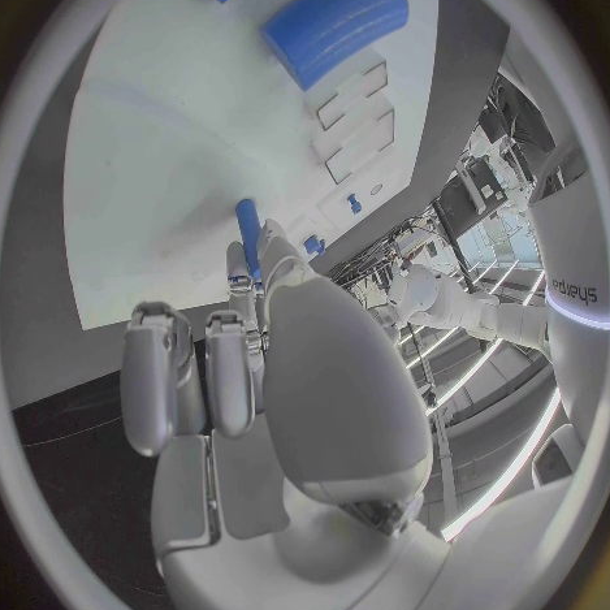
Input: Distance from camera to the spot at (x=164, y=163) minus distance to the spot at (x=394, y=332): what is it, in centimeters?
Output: -28.6 cm
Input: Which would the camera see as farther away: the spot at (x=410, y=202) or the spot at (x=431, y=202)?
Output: The spot at (x=431, y=202)
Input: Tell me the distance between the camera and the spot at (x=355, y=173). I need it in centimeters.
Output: 17.3 cm
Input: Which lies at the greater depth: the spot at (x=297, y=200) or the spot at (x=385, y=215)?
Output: The spot at (x=385, y=215)
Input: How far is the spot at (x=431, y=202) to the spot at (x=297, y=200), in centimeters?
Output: 63.2 cm
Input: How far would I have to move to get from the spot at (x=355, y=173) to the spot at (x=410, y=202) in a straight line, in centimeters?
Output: 33.9 cm
